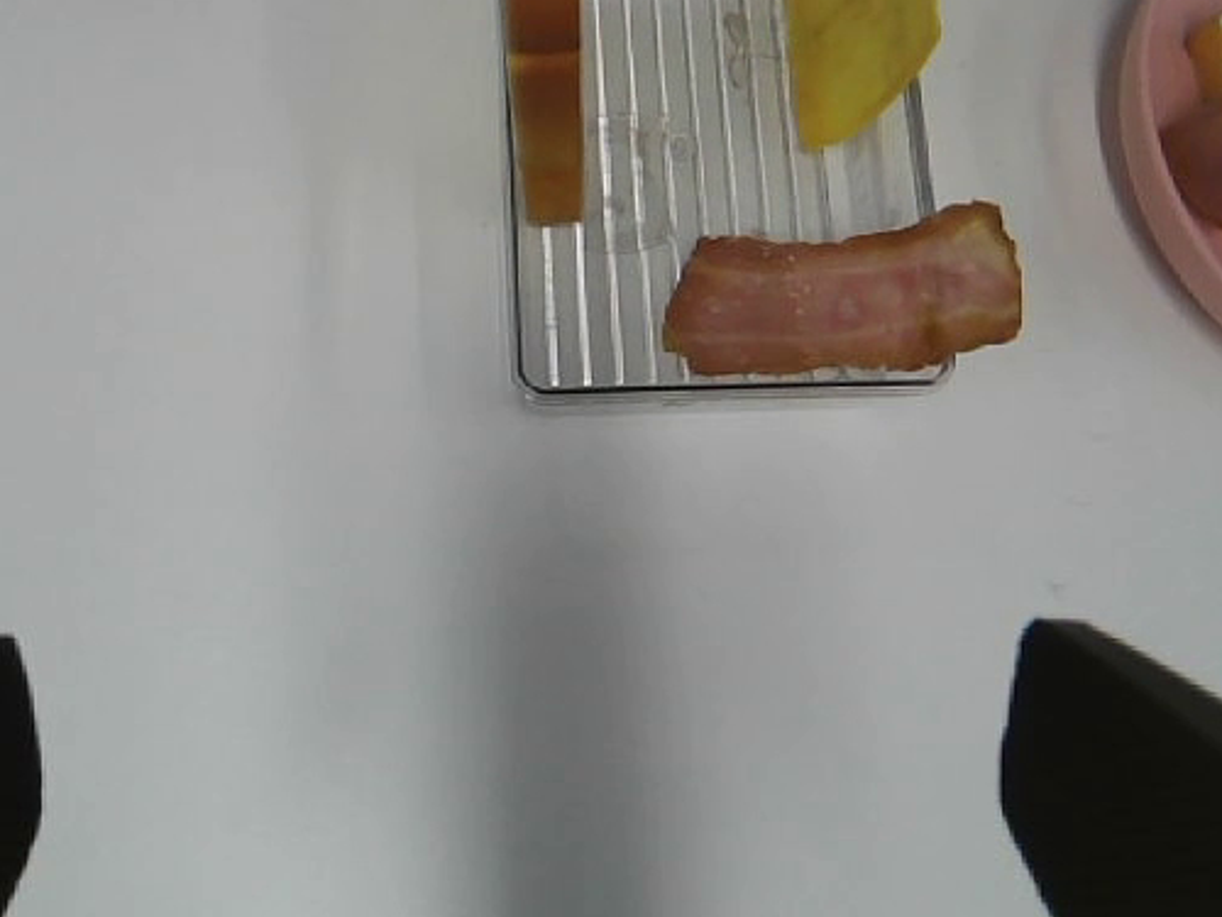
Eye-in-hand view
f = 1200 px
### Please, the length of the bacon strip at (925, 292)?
113 mm.

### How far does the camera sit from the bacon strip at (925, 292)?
368 mm.

